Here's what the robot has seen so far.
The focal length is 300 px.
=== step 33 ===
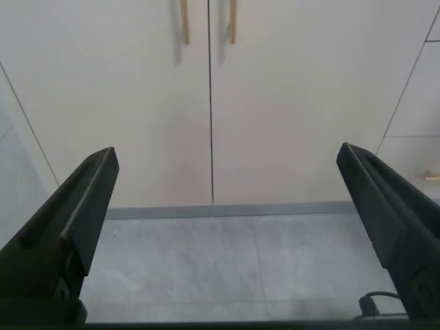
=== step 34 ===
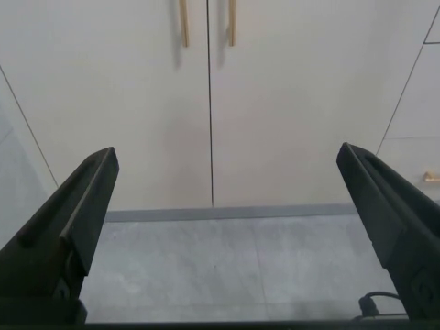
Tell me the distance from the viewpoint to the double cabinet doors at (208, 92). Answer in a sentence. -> The depth of the double cabinet doors at (208, 92) is 24.0 inches.
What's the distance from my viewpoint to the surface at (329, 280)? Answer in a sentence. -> In this image, the depth of the surface at (329, 280) is roughly 32.0 inches.
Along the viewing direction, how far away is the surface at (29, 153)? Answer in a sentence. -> The distance between the lens and the surface at (29, 153) is 26.4 inches.
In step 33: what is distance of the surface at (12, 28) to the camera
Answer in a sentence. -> From the lens, the surface at (12, 28) is about 19.7 inches away.
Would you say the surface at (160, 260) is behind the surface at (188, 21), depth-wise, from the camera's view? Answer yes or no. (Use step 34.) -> yes
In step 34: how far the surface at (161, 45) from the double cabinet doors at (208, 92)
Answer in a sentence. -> The segment joining the surface at (161, 45) and the double cabinet doors at (208, 92) has a length of 5.0 inches.
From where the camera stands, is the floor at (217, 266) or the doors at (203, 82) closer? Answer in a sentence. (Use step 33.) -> The floor at (217, 266) and the doors at (203, 82) differ in depth, and the closer of them is the doors.
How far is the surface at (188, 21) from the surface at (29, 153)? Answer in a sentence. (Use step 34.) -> The direct distance between the surface at (188, 21) and the surface at (29, 153) works out to 18.6 inches.
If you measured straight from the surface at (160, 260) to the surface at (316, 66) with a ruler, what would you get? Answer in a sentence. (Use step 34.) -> A straight line from the surface at (160, 260) to the surface at (316, 66) would be 25.3 inches long.
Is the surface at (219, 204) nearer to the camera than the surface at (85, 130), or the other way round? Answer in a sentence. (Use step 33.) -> From the camera's viewpoint, the closer of the surface at (85, 130) and the surface at (219, 204) is the surface at (85, 130).
